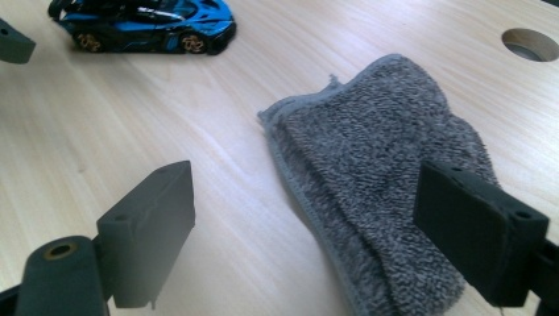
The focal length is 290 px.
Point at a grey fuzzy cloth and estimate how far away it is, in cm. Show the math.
Location: (353, 134)
Opposite edges: (341, 84), (457, 299)
Size in pixels = √((457 - 341)² + (299 - 84)²) = 244 px
Physical size ≈ 13.0 cm
Distance from the camera = focal length · physical size / size in pixels = 290 · 13.0 / 244 = 15.5 cm
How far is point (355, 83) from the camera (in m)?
0.18
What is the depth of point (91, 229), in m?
0.17
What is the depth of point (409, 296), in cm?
12.1
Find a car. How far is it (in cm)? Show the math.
Location: (111, 25)
Opposite edges: (62, 26), (235, 26)
Size in pixels = 235 - 62 = 173 px
Physical size ≈ 14.5 cm
Distance from the camera = focal length · physical size / size in pixels = 290 · 14.5 / 173 = 24.3 cm
